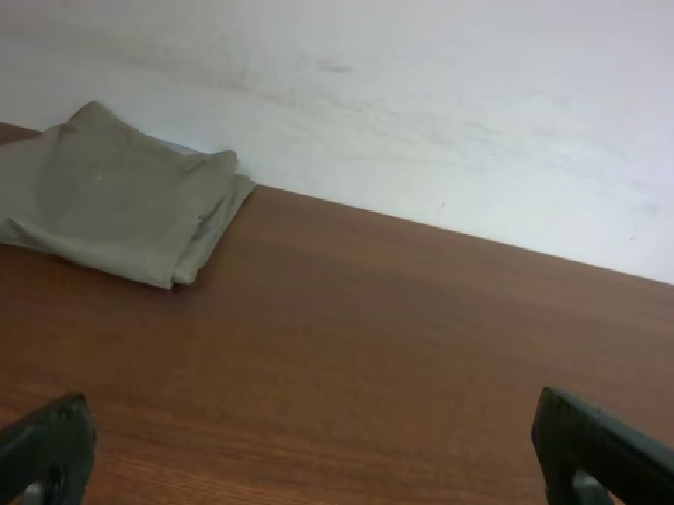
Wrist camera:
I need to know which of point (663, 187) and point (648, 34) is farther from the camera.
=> point (663, 187)
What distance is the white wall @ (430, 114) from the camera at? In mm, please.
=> 577
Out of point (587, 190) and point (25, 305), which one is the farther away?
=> point (587, 190)
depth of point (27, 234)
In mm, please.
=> 374
